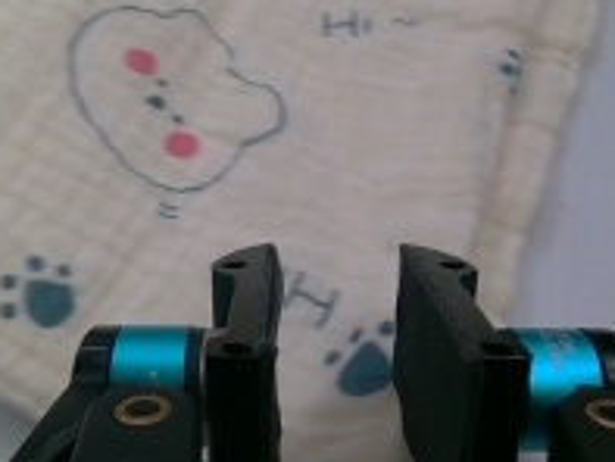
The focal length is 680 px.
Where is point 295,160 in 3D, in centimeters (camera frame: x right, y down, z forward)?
(-0.3, -1.7, 16.8)

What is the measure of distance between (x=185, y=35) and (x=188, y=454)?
15.4cm

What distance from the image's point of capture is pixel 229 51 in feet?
0.63

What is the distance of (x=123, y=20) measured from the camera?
0.622ft

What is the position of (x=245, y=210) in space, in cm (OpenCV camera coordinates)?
(-1.5, -0.5, 15.8)

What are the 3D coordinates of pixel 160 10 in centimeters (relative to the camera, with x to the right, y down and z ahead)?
(-4.2, -6.3, 19.6)

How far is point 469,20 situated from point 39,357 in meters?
0.15

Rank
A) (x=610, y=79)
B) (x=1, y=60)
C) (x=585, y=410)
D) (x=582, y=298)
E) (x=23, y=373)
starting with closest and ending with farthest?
(x=585, y=410)
(x=23, y=373)
(x=582, y=298)
(x=1, y=60)
(x=610, y=79)

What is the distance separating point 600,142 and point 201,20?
11.4 centimetres

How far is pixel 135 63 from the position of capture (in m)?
0.18

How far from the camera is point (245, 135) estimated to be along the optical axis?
0.568ft

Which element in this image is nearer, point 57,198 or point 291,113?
point 57,198

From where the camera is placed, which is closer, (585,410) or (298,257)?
(585,410)

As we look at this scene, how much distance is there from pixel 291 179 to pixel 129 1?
76 millimetres

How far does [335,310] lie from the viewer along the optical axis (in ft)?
0.44

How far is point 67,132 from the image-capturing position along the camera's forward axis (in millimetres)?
164

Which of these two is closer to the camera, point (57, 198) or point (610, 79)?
point (57, 198)

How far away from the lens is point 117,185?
16.0cm

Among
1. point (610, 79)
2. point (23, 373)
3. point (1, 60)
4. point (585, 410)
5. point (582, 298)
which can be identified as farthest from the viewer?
point (610, 79)

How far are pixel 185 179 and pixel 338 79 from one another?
0.05 meters

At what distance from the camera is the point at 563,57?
199mm

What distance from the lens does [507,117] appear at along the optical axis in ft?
0.60

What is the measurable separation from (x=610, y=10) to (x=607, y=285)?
0.342 feet
